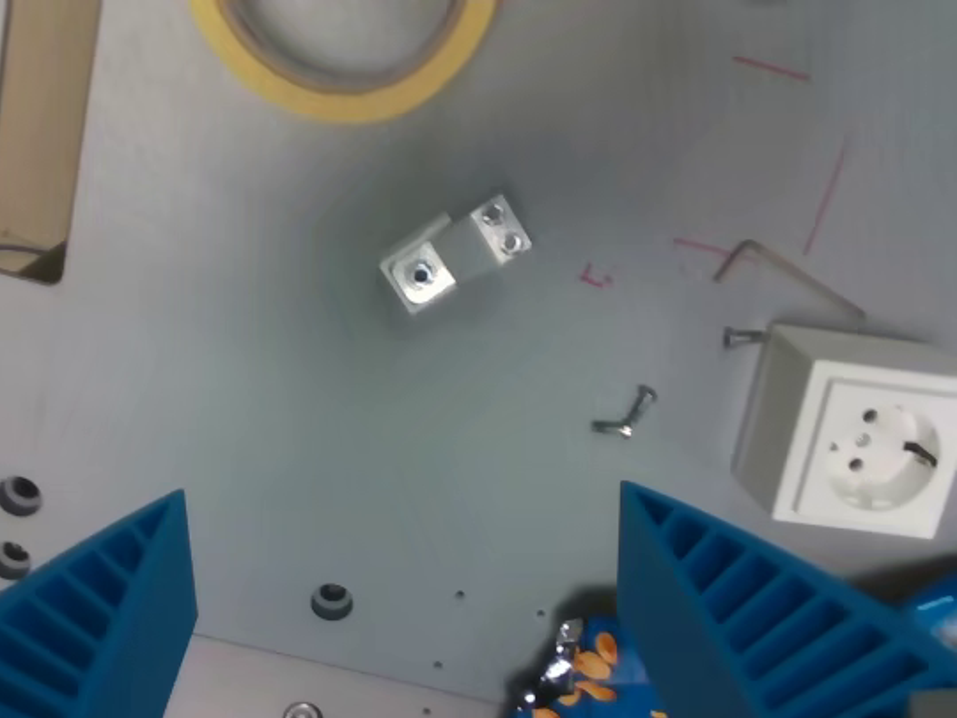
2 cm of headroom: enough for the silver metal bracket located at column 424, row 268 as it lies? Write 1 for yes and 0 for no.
0

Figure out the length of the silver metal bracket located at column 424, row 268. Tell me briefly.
Roughly 5.2 cm.

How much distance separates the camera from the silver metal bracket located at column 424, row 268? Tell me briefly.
It's roughly 39.0 cm from the lens.

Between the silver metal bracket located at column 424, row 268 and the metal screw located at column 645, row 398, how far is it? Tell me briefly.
11.0 cm or so.

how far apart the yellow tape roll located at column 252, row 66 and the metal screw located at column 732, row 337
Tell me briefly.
About 21.0 cm apart.

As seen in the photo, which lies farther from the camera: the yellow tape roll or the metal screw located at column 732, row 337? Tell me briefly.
My answer is the metal screw.

